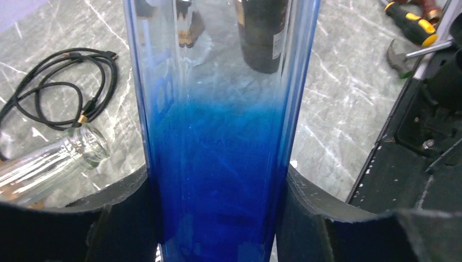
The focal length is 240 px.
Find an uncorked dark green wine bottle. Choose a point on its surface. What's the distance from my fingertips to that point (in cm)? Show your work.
Where the fingertips would meet: pixel (220, 160), depth ≈ 14.9 cm
Uncorked dark green wine bottle: pixel (260, 13), depth ≈ 7.2 cm
Ahead = object depth - fingertip depth = 7.2 - 14.9 = -7.7 cm
Right of the fingertips ≈ 1.5 cm
Down from the fingertips ≈ -5.4 cm
Distance = √(ahead² + right² + down²) = √((-7.7)² + 1.5² + (-5.4)²) = 9.5 cm
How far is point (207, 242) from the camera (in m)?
0.107
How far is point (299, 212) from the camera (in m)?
0.064
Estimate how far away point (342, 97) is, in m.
0.340
